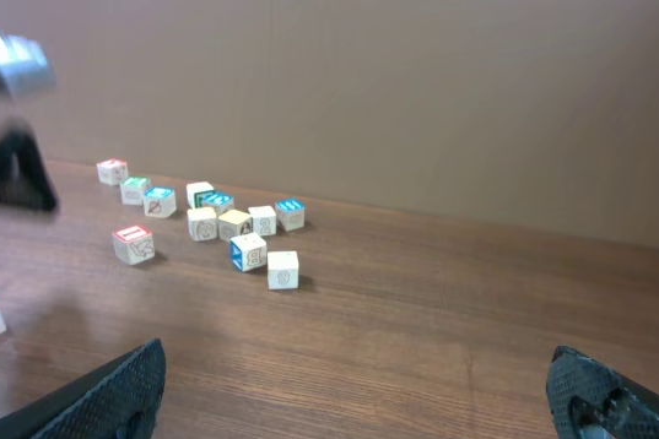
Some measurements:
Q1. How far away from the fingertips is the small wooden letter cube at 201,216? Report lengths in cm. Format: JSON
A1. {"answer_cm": 43.3}

